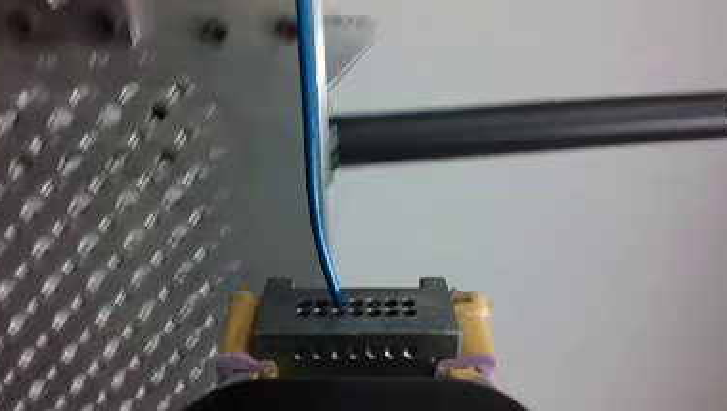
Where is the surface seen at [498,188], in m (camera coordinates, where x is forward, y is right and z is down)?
(0.342, 0.079, -0.010)

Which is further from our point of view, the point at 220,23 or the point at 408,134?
the point at 408,134

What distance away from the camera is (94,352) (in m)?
0.283

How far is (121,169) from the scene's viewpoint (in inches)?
9.94

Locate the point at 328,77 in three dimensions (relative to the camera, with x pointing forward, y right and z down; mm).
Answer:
(266, -16, -59)

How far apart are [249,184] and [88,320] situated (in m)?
0.104

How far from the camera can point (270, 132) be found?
0.856 ft

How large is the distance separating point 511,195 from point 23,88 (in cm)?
25.6

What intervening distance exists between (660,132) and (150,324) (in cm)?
30.0

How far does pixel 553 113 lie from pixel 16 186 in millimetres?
270

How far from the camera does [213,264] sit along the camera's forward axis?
0.914 ft

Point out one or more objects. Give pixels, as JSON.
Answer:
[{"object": "blue cable", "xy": [312, 136]}]

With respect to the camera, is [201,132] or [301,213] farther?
[301,213]

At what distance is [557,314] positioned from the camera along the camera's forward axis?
0.396 meters

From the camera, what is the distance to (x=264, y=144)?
0.262m

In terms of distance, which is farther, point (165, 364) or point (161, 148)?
point (165, 364)

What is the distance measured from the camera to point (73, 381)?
0.947 feet

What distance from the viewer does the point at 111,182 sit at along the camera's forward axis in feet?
0.832
